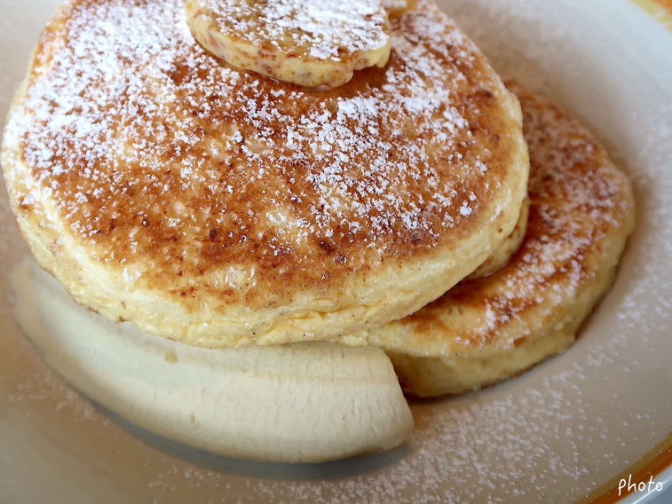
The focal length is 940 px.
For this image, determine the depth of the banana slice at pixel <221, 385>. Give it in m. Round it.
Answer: 0.22 m.
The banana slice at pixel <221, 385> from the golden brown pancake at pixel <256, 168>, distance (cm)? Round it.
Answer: 5 cm.
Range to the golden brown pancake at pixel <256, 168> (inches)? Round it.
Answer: 9 in.
